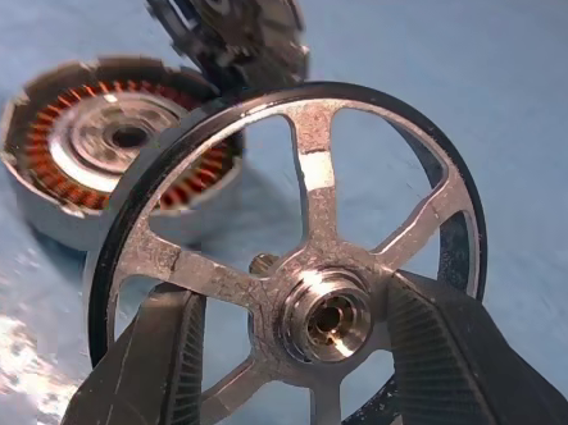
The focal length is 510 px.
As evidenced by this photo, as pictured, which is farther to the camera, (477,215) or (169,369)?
(477,215)

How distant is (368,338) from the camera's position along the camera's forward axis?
9.8 centimetres

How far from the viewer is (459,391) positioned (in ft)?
0.23

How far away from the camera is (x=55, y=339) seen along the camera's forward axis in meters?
0.18

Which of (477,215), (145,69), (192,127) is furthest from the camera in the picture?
(145,69)

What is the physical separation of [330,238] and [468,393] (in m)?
0.04

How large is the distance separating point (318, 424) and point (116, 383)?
52 millimetres

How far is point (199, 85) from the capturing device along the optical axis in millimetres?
218

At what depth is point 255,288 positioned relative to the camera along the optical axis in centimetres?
9.0

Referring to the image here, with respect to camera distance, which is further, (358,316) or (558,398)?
(358,316)

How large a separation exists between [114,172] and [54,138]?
0.107 ft

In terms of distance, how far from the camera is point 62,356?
0.17 metres

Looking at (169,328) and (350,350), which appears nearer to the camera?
(169,328)

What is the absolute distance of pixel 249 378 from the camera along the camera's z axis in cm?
9.5

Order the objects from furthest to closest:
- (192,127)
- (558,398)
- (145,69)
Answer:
(145,69)
(192,127)
(558,398)

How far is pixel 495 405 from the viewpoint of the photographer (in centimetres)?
6.4

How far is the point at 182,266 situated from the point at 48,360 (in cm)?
11.4

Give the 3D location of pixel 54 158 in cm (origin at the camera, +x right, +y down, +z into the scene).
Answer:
(-9.2, -2.2, 19.6)

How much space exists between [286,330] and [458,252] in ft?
0.15

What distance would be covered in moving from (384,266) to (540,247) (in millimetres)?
190

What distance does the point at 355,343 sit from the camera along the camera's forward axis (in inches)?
3.83

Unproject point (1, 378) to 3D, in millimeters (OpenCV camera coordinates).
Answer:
(-97, 57, 163)

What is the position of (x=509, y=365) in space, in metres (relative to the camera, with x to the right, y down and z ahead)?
(0.030, 0.021, 0.069)
